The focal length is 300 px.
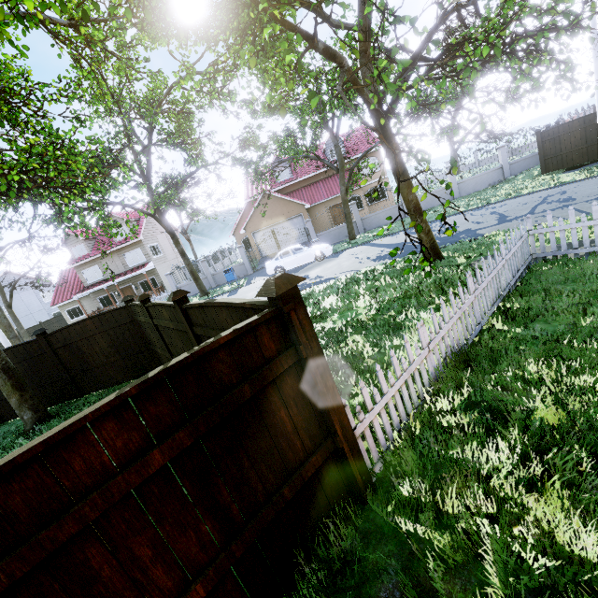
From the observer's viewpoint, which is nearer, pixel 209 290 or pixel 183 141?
pixel 183 141

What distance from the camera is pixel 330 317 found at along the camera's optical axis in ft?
28.2

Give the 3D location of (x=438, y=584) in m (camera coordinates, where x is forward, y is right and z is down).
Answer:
(2.25, 1.05, 2.15)

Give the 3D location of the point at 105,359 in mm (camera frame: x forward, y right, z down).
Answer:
(9672, -6272, 1949)

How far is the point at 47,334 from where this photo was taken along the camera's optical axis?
31.2 feet

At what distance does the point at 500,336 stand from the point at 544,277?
2.50 m

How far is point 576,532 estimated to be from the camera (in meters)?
2.20

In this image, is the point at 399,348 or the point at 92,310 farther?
the point at 92,310

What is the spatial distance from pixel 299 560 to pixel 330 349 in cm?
411

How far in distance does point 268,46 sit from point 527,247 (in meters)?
7.11

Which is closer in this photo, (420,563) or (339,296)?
(420,563)

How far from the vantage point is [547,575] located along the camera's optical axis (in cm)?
207

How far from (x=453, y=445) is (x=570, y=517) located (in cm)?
103

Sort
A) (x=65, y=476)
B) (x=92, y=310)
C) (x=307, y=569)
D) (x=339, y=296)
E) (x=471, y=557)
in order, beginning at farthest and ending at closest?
(x=92, y=310), (x=339, y=296), (x=307, y=569), (x=471, y=557), (x=65, y=476)

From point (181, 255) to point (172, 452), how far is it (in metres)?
21.7

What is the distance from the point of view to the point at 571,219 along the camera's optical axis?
21.1 feet

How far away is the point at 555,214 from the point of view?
1070 cm

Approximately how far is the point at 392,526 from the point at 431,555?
0.39 metres

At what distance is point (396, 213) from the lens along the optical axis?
23.1m

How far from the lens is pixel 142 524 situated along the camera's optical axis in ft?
6.24

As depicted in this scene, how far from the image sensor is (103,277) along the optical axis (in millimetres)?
30531

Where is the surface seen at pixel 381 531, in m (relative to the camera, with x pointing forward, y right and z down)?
(2.84, 0.79, 2.21)

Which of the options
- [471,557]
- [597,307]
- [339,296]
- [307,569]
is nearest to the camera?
[471,557]
